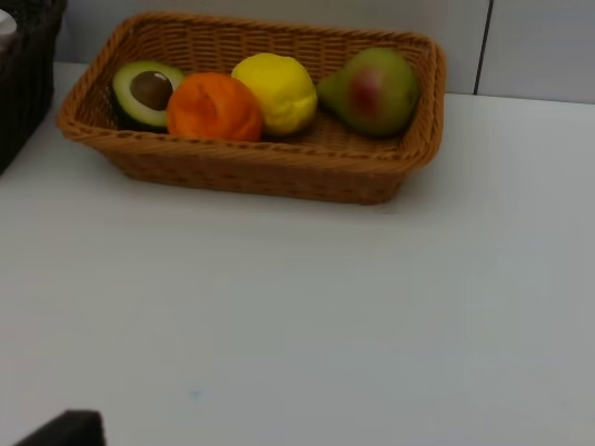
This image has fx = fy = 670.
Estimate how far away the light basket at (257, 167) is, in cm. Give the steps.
Real size ≈ 28.6 cm
Edges: (70, 92), (442, 122)
Apparent size = √((442 - 70)² + (122 - 92)²) = 373 px
Depth = focal length × real size / apparent size = 670 × 28.6 / 373 = 51.4 cm
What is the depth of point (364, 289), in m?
0.470
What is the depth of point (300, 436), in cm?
38.7
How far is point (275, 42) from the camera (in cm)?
61.0
